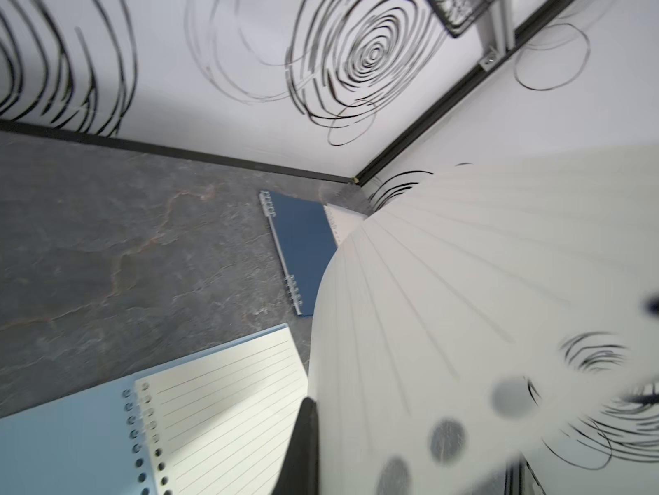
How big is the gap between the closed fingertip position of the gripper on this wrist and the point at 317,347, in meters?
0.018

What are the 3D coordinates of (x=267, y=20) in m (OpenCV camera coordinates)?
(-0.075, -0.254, 0.330)

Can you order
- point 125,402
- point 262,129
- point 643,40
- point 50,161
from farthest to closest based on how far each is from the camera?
point 643,40
point 262,129
point 50,161
point 125,402

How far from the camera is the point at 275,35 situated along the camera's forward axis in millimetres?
351

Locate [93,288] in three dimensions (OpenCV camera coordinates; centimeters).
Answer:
(-20.6, 3.4, 23.2)

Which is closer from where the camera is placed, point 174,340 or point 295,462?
point 295,462

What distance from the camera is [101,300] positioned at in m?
0.232

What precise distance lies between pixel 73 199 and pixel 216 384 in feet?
0.704

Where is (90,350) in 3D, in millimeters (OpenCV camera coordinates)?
(-190, 77, 211)

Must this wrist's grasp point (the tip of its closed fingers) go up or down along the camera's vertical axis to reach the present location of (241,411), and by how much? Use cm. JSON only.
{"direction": "down", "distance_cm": 10.2}

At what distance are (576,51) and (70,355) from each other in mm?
913

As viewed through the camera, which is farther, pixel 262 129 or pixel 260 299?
pixel 262 129

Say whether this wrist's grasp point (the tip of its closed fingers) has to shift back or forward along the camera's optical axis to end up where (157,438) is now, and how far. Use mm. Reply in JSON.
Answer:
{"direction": "forward", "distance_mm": 121}

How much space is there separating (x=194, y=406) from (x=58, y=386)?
0.326 ft

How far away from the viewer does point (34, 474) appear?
0.164 meters

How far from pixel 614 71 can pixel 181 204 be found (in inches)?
31.93

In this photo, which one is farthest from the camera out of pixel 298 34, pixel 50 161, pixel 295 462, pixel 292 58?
pixel 292 58

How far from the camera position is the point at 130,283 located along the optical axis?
0.255 meters

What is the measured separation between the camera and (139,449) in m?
0.204

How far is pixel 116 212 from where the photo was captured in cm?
27.6

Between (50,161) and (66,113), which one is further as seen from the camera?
(66,113)

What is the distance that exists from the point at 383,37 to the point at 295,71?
0.157 meters

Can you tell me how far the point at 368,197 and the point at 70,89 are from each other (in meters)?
0.691

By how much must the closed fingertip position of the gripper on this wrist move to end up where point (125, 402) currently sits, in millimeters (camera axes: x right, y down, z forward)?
(-157, 63, 115)

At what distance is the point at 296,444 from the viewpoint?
2.79 inches

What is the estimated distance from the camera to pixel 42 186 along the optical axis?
24.0cm

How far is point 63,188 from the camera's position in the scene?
0.825ft
